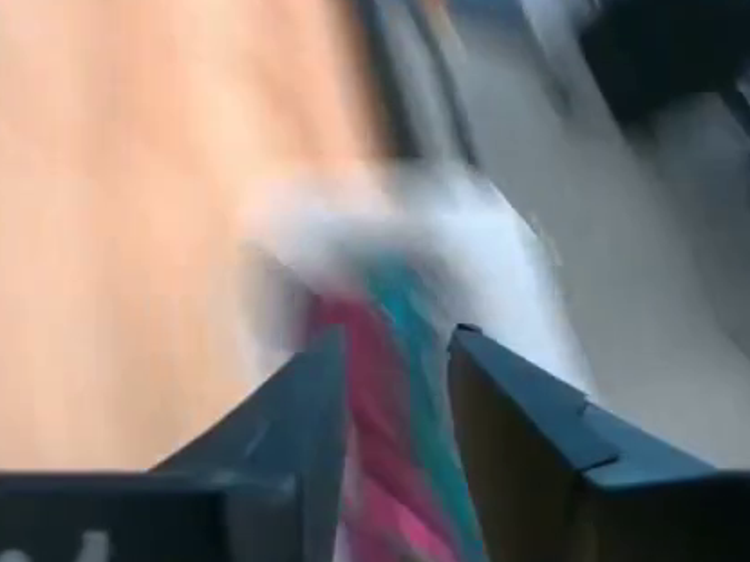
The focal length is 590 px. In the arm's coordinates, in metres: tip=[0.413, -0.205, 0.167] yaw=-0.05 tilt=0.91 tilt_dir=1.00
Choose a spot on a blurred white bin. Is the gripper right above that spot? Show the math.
Blurred white bin: at (497, 262)
Going straight down, the gripper lands at: (147, 425)
Gap right in the image ≈ 0.133 m
Gap up in the image ≈ 0.076 m
Image right, in the arm's axes = (cos(yaw), sin(yaw)) = (cos(-0.05), sin(-0.05)) = (0.999, -0.050)
Image up, in the arm's axes = (-sin(yaw), cos(yaw)) = (0.050, 0.999)
Move = gap right × image right + gap up × image up = 0.133 × (0.999, -0.050) + 0.076 × (0.050, 0.999) = (0.137, 0.069) m
Target = tip + move = (0.413, -0.205) + (0.137, 0.069) = (0.550, -0.136) m
Distance to move = √(0.137² + 0.069²) = 0.153 m
Lined up (within 0.02 m)? 0.153 ≥ 0.02, so no
